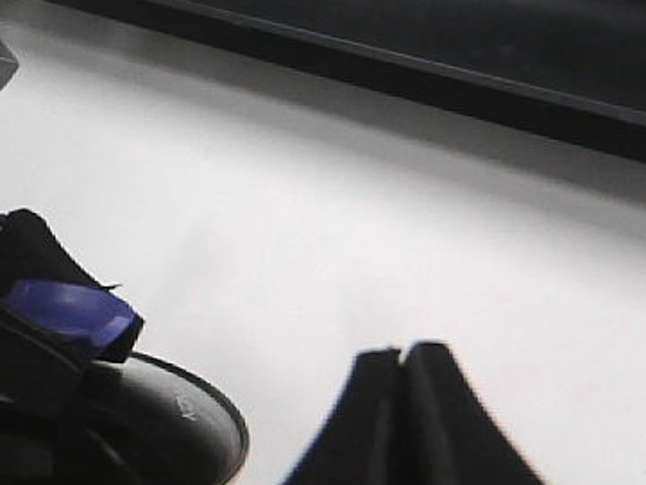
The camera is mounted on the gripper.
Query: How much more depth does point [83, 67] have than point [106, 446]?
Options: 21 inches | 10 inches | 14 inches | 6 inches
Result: 14 inches
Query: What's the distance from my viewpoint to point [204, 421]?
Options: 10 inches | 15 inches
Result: 15 inches
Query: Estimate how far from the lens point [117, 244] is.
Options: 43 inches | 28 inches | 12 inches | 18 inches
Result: 28 inches
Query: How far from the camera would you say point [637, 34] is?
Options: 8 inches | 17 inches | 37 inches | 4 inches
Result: 17 inches
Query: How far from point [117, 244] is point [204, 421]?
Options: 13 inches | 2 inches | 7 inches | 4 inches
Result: 13 inches
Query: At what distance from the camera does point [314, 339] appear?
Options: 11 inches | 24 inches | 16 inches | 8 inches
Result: 24 inches
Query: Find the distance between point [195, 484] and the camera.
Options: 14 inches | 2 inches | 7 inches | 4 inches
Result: 14 inches
